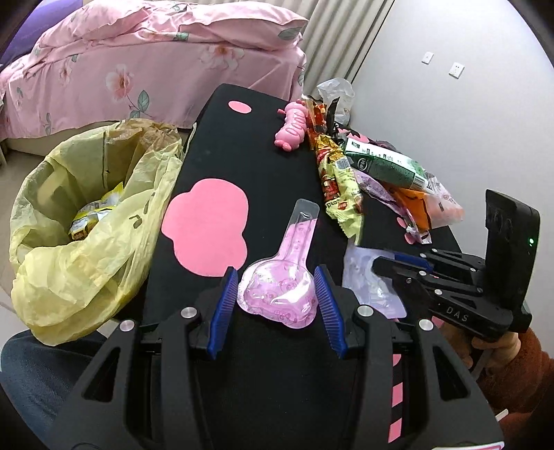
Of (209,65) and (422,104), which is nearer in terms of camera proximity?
(209,65)

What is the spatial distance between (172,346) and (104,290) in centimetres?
10.4

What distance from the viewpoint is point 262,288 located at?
5.00 inches

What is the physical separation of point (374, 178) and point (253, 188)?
193 millimetres

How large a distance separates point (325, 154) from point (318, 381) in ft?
0.76

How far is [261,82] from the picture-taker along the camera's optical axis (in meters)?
0.43

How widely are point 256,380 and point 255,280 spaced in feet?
0.21

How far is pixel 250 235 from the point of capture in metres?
0.16

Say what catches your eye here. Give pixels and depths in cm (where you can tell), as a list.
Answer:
- black table (242, 166): 20.6 cm
- pink spoon-shaped plastic blister pack (282, 277): 13.2 cm
- pink bed (156, 62): 36.8 cm
- pink toy (294, 128): 25.9 cm
- yellow bag (87, 222)

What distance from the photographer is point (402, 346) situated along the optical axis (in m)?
0.06

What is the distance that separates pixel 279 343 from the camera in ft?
0.38

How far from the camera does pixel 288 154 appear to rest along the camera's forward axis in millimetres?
253

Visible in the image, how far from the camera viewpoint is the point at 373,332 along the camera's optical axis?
0.205 ft

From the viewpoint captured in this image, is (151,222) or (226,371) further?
(151,222)

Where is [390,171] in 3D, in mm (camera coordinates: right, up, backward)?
(165, 70, -265)

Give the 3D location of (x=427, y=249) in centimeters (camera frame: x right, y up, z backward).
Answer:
(23.3, -4.4, -26.2)

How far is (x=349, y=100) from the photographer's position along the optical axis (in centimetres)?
156.0

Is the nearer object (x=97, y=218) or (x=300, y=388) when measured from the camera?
(x=300, y=388)
